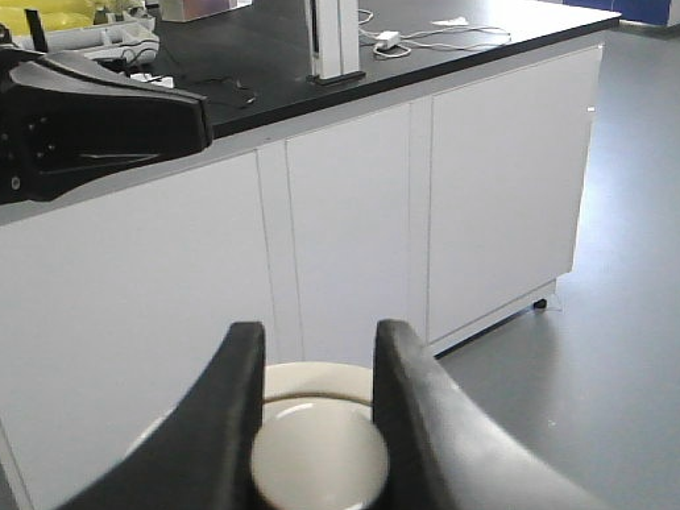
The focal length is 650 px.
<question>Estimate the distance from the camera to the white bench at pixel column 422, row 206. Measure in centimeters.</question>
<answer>137.3 centimeters</answer>
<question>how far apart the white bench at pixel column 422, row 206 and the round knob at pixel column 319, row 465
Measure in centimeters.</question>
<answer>130.2 centimeters</answer>
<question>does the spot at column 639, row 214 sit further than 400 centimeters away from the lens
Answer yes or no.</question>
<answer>no</answer>
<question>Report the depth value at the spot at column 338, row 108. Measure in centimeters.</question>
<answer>114.4 centimeters</answer>
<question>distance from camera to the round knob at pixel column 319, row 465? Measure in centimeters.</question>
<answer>9.0 centimeters</answer>
